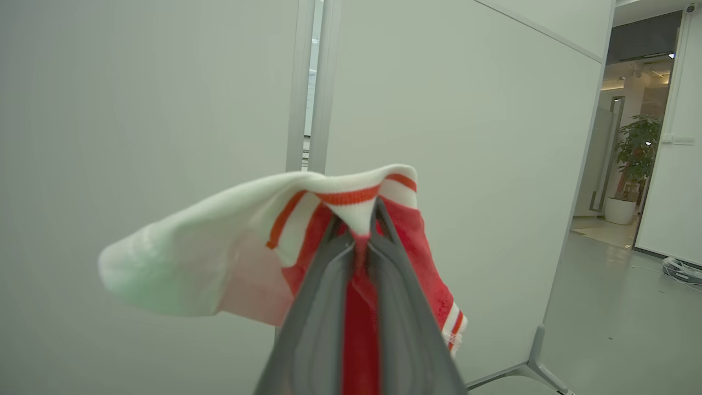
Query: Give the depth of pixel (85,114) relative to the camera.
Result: about 411 millimetres
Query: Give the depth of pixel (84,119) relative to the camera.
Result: about 413 millimetres
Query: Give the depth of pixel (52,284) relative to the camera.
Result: about 433 millimetres
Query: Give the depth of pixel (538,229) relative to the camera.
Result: about 878 millimetres
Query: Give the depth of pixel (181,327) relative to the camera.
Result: about 521 millimetres
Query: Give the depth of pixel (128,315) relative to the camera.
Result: about 484 millimetres
